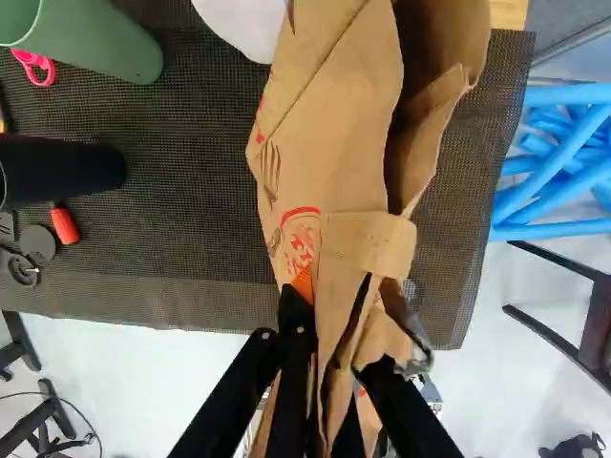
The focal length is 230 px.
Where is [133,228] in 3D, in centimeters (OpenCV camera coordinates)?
(-32.3, -1.7, 39.8)

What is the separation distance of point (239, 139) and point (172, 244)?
0.729 feet

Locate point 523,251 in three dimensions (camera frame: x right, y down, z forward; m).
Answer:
(0.944, 0.061, 1.012)

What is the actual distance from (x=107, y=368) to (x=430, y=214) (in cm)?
203.0

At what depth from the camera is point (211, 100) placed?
12.88 inches

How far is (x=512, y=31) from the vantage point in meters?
0.28

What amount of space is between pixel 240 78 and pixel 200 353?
1.46m

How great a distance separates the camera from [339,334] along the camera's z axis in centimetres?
11.6

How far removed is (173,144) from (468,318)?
0.58m

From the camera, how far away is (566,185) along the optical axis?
0.78 meters

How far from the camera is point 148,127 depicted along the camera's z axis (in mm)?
344

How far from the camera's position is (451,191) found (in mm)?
345

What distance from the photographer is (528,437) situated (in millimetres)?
1370

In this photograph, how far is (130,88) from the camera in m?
0.33

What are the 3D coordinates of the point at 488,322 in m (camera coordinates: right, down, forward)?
(0.873, 0.424, 1.131)

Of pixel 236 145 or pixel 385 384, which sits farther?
pixel 236 145

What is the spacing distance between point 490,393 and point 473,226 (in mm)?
1490

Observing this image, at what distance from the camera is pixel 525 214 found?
83.5 centimetres

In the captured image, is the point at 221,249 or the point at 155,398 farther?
the point at 155,398

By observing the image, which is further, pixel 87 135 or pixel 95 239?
pixel 95 239

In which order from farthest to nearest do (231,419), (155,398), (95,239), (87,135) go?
(155,398), (95,239), (87,135), (231,419)

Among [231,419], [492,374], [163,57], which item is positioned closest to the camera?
[231,419]

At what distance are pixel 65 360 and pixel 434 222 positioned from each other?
225.7cm
